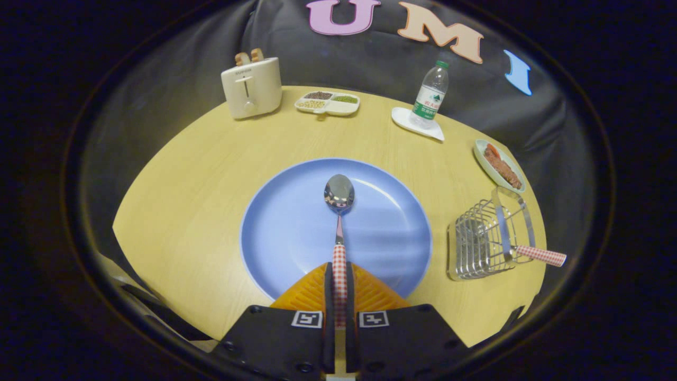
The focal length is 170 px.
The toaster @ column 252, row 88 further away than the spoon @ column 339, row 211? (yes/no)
Yes
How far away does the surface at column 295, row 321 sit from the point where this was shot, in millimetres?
In this image, the depth of the surface at column 295, row 321 is roughly 58 mm.
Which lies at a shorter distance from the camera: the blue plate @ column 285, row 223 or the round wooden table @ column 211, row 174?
Measured from the camera, the closer of the blue plate @ column 285, row 223 and the round wooden table @ column 211, row 174 is the blue plate.
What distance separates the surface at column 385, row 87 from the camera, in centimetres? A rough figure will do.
The distance from the camera to the surface at column 385, row 87 is 51 cm.
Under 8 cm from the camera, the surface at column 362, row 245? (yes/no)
No
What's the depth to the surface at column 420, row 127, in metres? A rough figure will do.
The surface at column 420, row 127 is at a depth of 0.38 m.
